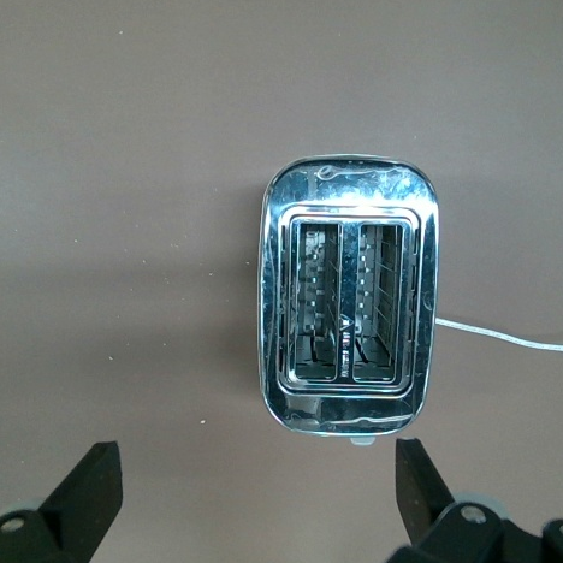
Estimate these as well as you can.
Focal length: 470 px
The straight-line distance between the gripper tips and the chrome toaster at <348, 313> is 248 millimeters.
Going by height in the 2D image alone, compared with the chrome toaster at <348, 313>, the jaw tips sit lower.
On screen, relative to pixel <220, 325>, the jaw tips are lower.
